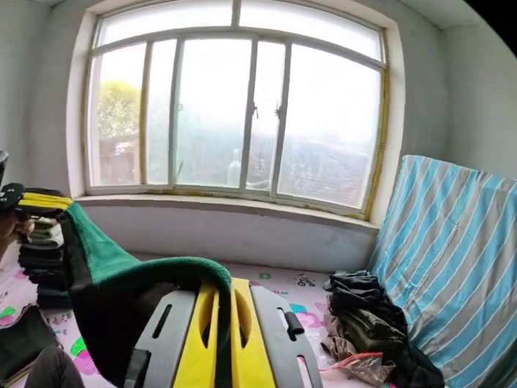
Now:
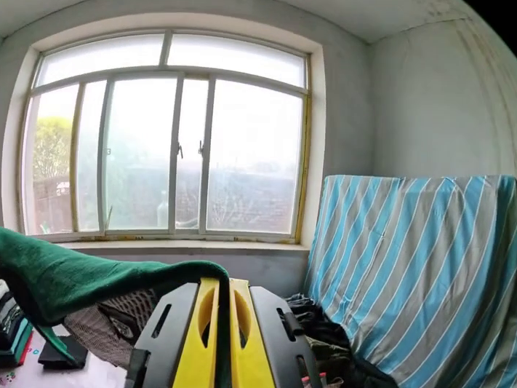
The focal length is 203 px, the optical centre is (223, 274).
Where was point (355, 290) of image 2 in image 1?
[423, 276]
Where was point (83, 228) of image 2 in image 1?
[151, 181]
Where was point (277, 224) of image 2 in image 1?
[348, 197]
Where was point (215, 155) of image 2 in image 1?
[290, 119]
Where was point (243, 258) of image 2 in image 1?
[313, 226]
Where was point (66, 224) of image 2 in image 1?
[133, 176]
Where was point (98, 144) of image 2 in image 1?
[170, 99]
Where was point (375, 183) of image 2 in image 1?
[454, 171]
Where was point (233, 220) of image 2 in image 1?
[305, 187]
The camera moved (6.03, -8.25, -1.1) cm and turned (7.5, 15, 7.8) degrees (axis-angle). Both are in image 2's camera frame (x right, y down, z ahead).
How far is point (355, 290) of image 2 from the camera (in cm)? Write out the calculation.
Match in image 1: (423, 276)
Lens distortion: too large to triangulate
Depth ~ 91.6 cm
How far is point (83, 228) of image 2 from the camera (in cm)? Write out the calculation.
Match in image 1: (151, 181)
Lens distortion: too large to triangulate
Depth ~ 125.1 cm
